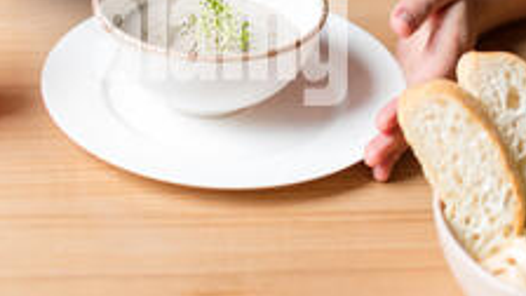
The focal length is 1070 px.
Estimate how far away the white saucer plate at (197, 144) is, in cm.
84.5
